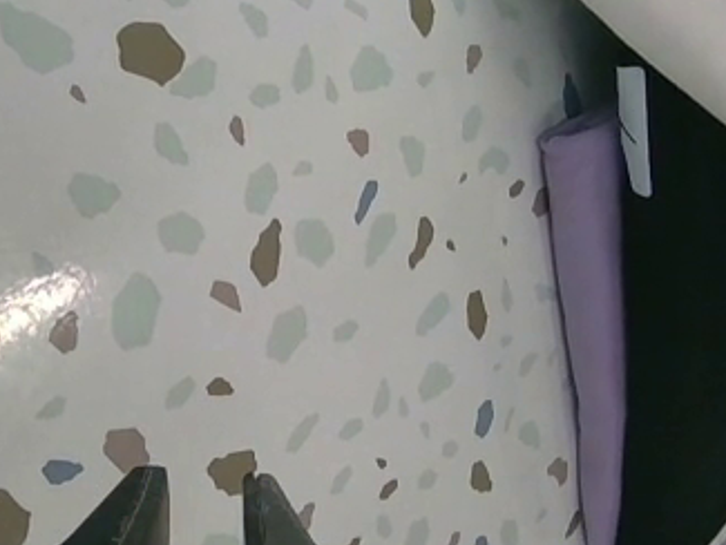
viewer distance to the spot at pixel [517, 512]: 39.5 centimeters
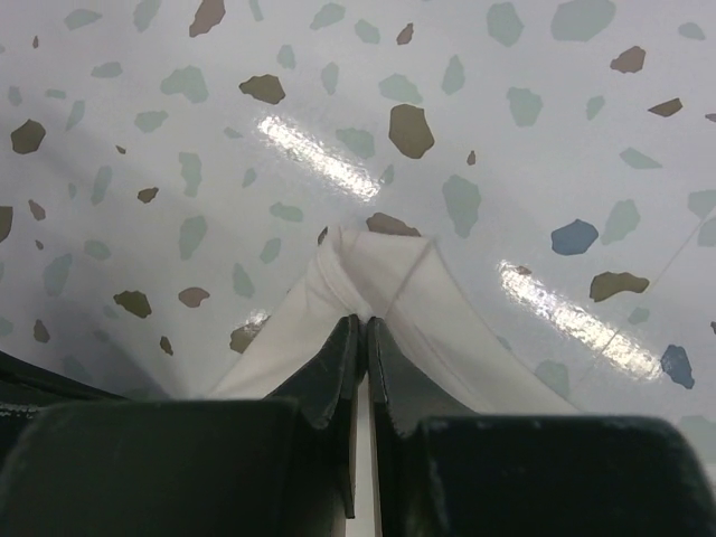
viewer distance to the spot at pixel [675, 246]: 14.9 centimeters
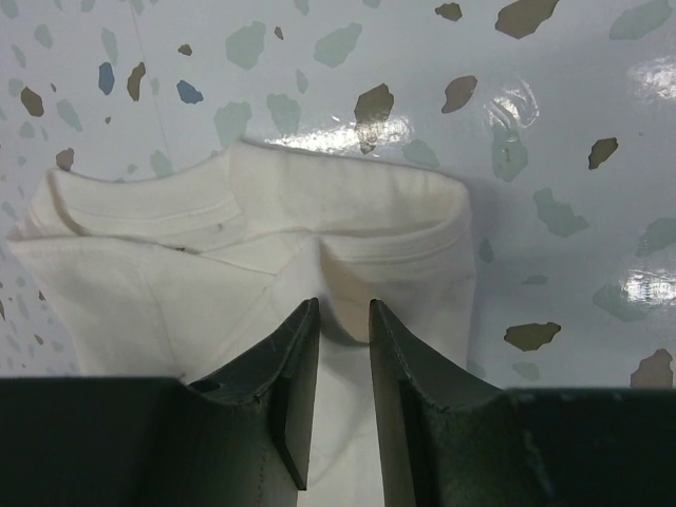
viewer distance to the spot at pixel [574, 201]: 13.4 centimeters
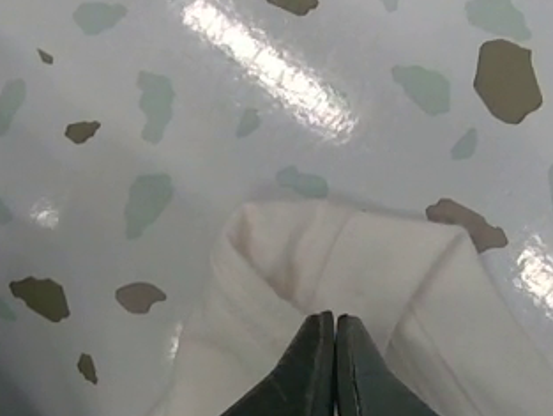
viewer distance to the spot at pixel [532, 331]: 16.6 centimeters
